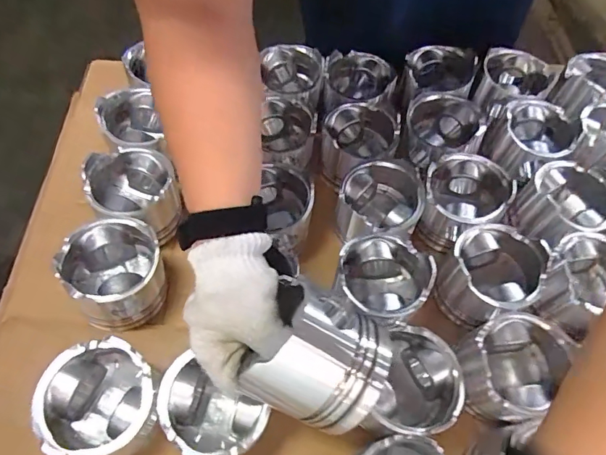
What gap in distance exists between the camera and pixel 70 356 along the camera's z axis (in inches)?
15.44

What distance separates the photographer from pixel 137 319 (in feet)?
1.564

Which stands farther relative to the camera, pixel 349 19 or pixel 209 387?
pixel 349 19

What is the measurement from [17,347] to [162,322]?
145 millimetres

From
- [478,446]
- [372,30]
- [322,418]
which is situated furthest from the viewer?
[372,30]

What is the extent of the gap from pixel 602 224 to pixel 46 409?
21.95 inches

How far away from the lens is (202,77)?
34.5 centimetres

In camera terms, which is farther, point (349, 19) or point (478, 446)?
point (349, 19)

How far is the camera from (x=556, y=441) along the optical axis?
24.5 centimetres

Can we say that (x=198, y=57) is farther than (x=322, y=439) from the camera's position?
No

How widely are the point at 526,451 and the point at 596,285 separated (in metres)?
0.327

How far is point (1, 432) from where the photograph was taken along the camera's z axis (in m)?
0.443

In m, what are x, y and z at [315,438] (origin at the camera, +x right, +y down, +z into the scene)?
(0.012, 0.203, 0.440)

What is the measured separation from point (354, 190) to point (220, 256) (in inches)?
8.43

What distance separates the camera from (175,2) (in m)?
0.318

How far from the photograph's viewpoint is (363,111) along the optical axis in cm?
56.7

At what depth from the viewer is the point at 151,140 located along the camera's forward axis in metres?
0.531

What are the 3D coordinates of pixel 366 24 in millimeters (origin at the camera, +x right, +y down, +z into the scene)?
(88, -280, 631)

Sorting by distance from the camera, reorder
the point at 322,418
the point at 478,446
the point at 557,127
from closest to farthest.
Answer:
1. the point at 322,418
2. the point at 478,446
3. the point at 557,127

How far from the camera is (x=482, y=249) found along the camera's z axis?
48.0 cm

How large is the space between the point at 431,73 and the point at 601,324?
0.472m

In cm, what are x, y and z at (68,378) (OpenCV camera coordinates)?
(-19.5, 12.5, 37.9)

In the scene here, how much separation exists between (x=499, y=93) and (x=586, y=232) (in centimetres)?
22.5
